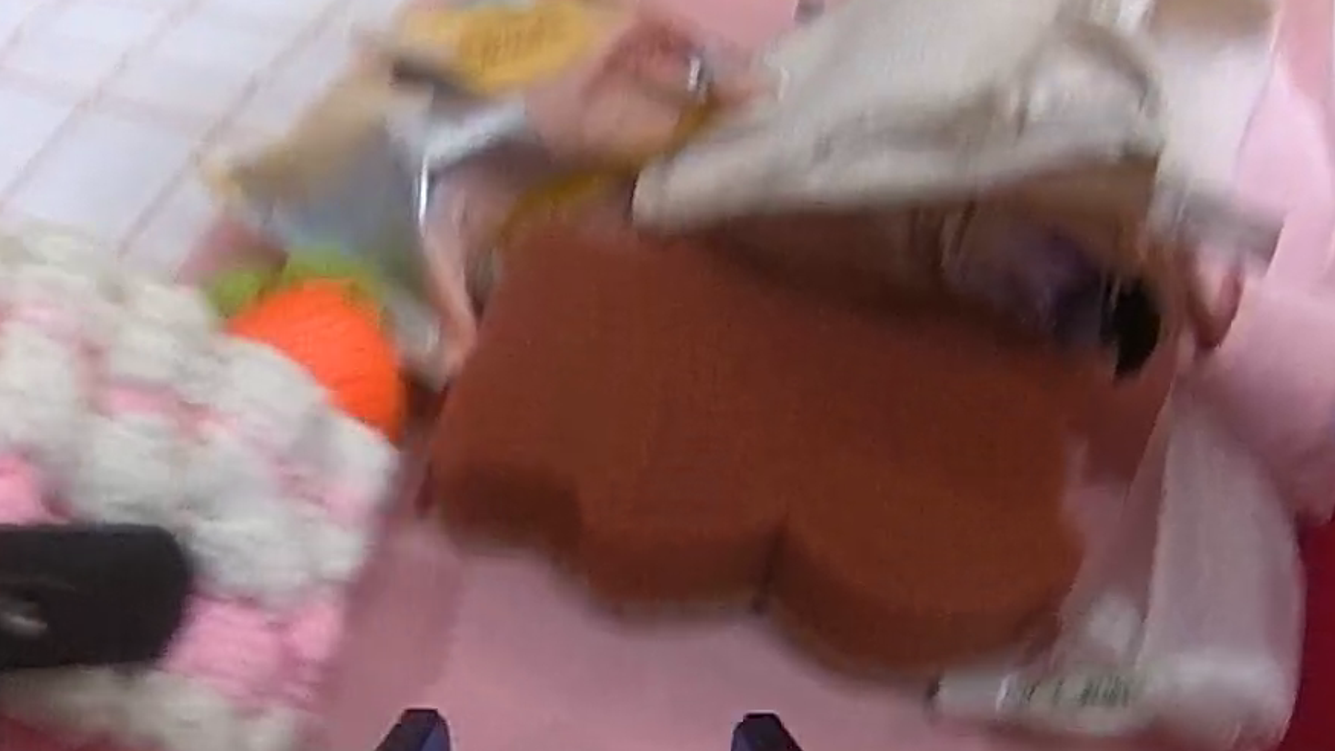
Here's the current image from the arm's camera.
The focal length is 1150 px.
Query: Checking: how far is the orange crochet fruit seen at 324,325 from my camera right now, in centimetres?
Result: Roughly 20.3 cm.
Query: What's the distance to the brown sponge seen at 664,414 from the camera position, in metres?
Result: Roughly 0.201 m.
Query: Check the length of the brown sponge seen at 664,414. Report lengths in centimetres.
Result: Roughly 11.4 cm.
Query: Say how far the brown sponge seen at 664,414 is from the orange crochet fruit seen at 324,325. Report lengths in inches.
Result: Roughly 2.5 in.
